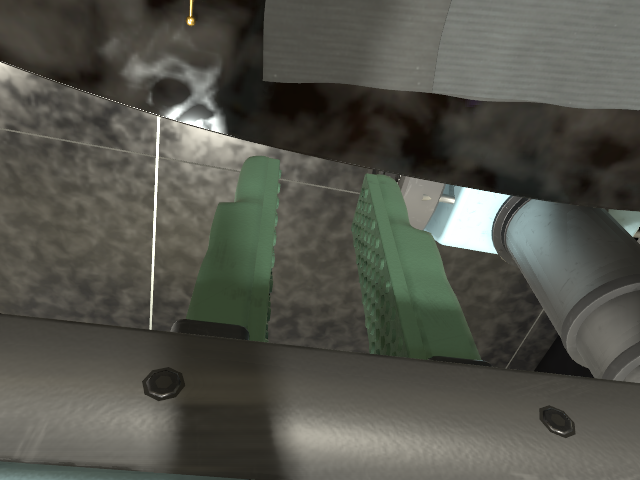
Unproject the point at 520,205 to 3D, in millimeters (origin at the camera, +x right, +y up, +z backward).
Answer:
(332, 57, -815)

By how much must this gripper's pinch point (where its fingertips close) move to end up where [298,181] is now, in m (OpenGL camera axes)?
(-0.052, 0.130, -1.060)

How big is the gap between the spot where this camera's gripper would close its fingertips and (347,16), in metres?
0.189

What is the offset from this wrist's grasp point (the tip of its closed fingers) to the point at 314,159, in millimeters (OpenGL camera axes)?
(-12, 179, -1028)

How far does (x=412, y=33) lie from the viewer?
0.996 ft

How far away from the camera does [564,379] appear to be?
0.071 metres

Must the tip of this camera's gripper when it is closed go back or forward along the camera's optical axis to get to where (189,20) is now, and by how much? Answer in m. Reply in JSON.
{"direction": "forward", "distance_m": 0.138}

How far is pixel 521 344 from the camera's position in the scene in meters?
1.569

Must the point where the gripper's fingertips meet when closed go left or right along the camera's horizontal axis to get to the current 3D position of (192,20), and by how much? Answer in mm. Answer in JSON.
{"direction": "left", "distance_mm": 74}

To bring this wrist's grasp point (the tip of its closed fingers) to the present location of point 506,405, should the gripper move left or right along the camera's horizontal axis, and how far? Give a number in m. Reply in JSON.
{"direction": "right", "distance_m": 0.026}

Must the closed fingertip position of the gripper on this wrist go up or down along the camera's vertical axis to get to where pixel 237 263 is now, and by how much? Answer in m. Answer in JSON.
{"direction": "down", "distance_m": 0.019}

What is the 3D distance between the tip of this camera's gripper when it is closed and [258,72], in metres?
0.191

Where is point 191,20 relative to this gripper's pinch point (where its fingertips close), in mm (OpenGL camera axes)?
(-75, 115, -138)

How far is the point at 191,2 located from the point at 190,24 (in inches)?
0.47

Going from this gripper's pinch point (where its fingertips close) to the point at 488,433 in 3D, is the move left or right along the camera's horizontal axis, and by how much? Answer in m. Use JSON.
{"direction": "right", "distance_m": 0.022}

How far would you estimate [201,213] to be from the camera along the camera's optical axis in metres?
1.254

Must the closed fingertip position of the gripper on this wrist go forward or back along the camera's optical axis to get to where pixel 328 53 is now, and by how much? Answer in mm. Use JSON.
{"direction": "forward", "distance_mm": 157}

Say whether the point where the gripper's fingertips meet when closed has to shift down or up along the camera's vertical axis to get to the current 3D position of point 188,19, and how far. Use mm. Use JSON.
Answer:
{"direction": "up", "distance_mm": 116}
